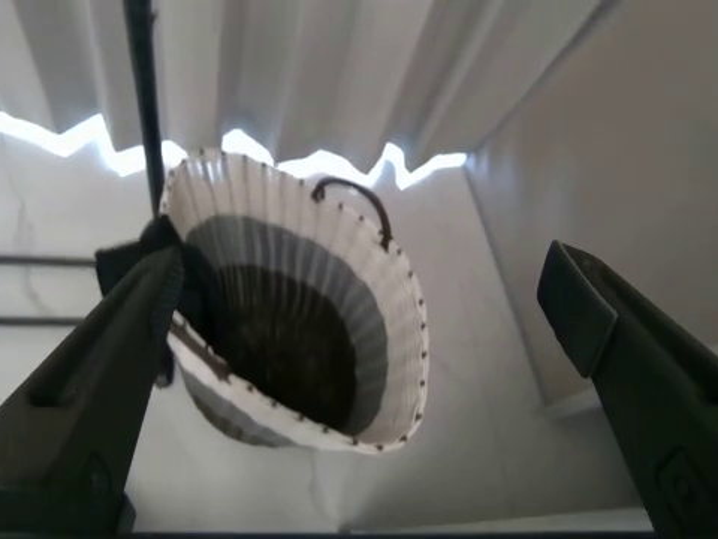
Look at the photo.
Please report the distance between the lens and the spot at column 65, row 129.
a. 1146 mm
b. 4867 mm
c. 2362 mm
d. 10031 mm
a
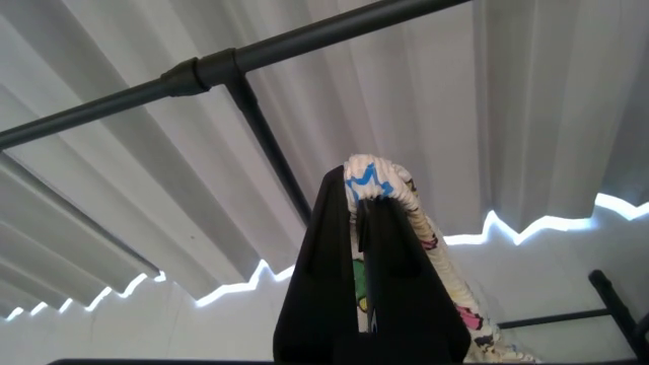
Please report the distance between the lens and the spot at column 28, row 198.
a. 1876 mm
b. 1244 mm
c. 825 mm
b
